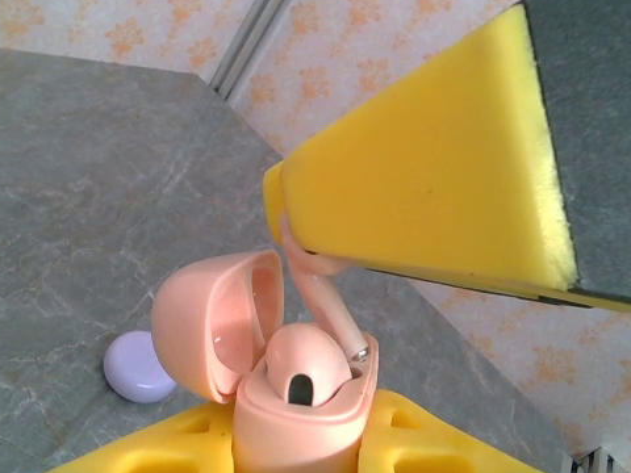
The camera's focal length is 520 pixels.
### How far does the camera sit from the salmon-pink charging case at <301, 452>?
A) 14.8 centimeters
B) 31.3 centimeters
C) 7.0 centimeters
C

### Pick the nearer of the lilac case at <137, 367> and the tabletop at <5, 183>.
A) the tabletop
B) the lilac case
B

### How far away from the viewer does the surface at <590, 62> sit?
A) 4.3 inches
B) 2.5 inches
B

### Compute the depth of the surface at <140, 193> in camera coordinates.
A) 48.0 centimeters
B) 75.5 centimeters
A

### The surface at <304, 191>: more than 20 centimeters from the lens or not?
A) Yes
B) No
B

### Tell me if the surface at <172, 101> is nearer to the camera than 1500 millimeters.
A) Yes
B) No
A

